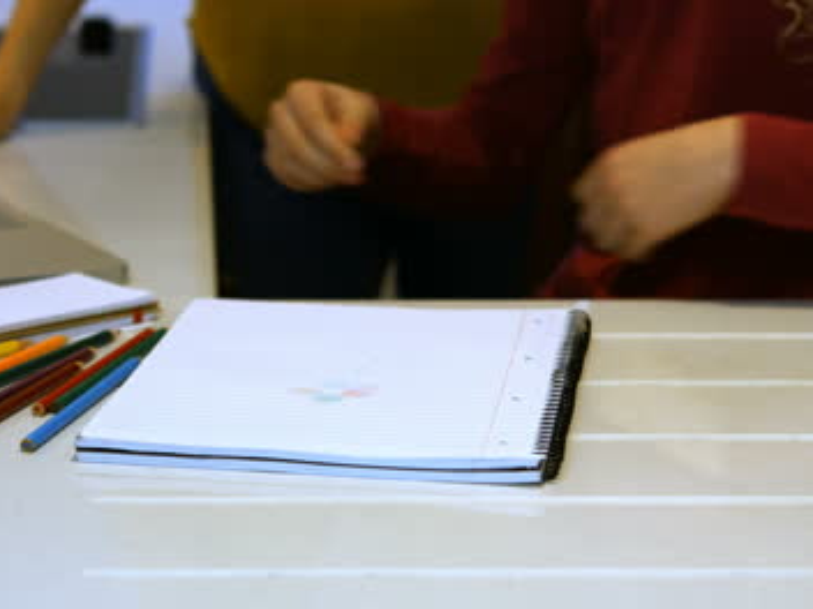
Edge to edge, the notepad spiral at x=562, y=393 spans 0.5 inches.
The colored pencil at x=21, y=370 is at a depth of 40.0 inches.
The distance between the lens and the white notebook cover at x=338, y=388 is 38.6 inches.
